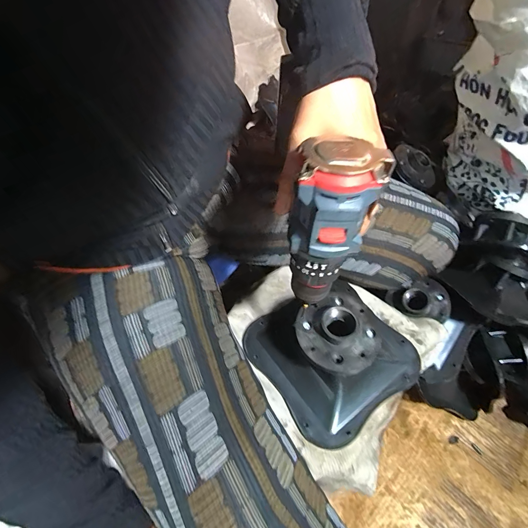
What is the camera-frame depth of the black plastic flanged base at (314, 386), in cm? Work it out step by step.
Opposite edges: (261, 316), (351, 441)
Actual size parallel to the image plane ~ 19.2 cm
Size in pixels = sqrt((351 - 261)**2 + (441 - 316)**2) = 154 px
Focal length ~ 310 px
Depth = focal length * actual size / size in pixels = 310 * 19.2 / 154 = 38.6 cm
